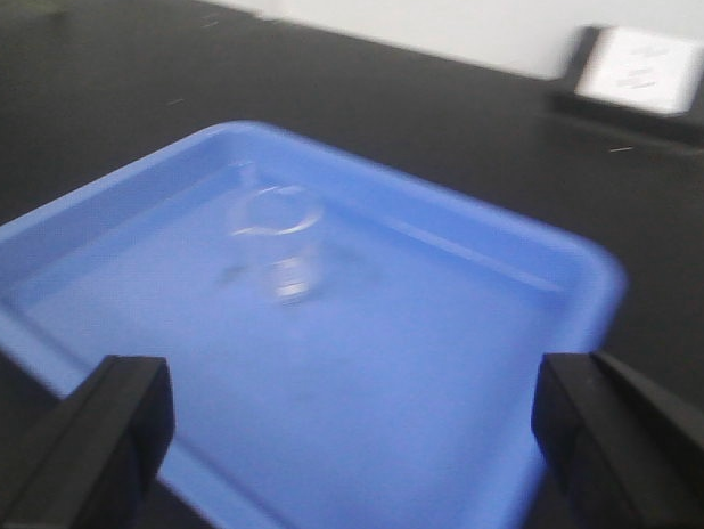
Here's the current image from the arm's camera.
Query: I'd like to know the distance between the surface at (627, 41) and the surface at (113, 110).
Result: 51.9 cm
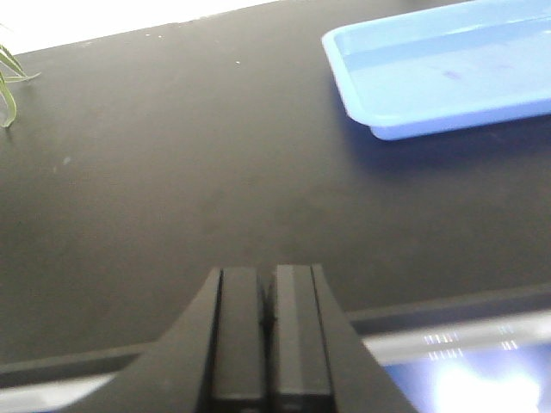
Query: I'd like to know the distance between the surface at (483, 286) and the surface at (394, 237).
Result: 6.1 cm
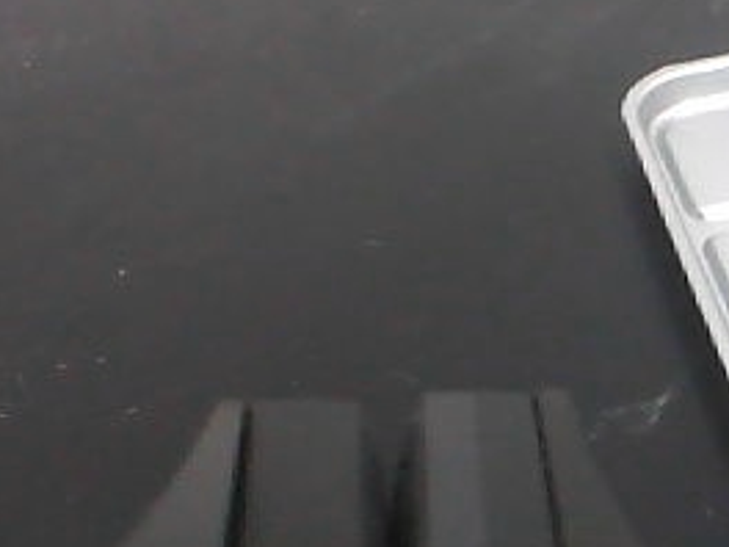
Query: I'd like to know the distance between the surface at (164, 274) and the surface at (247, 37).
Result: 10.5 cm
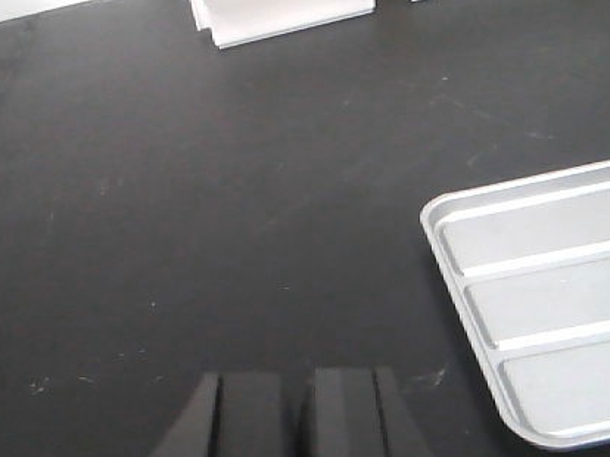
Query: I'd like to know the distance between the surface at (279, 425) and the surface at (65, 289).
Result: 29.4 cm
